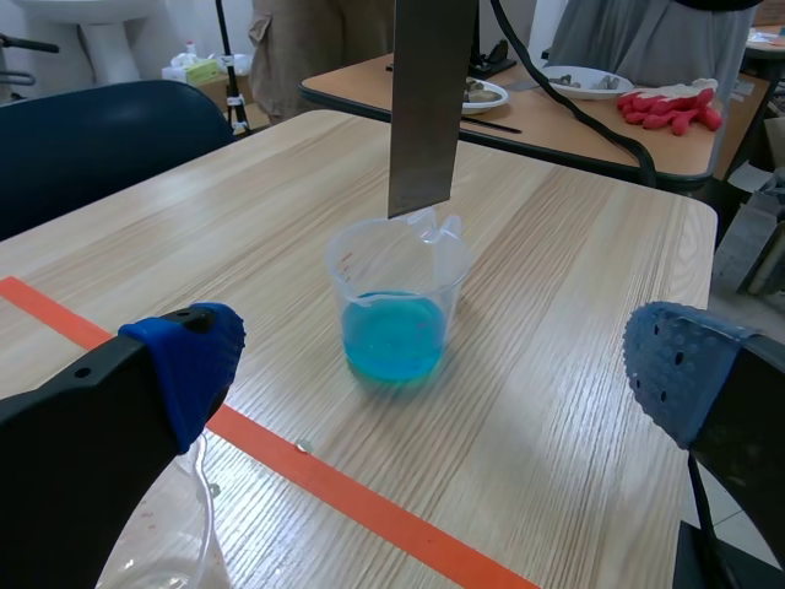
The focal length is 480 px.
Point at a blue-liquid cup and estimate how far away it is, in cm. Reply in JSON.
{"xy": [399, 269], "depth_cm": 37.1}
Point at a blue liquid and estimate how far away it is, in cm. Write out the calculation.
Location: (394, 336)
Opposite edges: (344, 339), (443, 339)
Span in pixels = 443 - 344 = 99 px
Actual span ≈ 6.9 cm
Depth = focal length × actual span / span in pixels = 480 × 6.9 / 99 = 33.5 cm
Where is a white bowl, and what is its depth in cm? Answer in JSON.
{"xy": [590, 76], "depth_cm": 95.2}
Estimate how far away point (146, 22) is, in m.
2.084
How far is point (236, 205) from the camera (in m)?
0.541
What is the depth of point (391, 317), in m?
0.303
